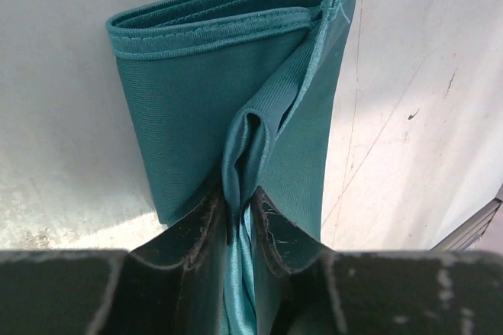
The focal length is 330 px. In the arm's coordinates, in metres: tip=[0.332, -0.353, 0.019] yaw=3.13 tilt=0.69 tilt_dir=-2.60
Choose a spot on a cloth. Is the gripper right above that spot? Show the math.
Cloth: pixel (229, 50)
Spot straight below the gripper: (235, 192)
Error right in the picture ≈ -0.001 m
Error up in the picture ≈ 0.063 m
Picture right, in the arm's axes = (cos(yaw), sin(yaw)) = (cos(3.13), sin(3.13)) = (-1.000, 0.012)
Picture up, in the arm's axes = (-sin(yaw), cos(yaw)) = (-0.012, -1.000)
Move = error right × picture right + error up × picture up = -0.001 × (-1.000, 0.012) + 0.063 × (-0.012, -1.000) = (0.000, -0.063) m
Target = tip + move = (0.332, -0.353) + (0.000, -0.063) = (0.332, -0.416) m
Distance to move = √(0.000² + (-0.063)²) = 0.063 m
Lined up (within 0.02 m)? 0.063 ≥ 0.02, so no
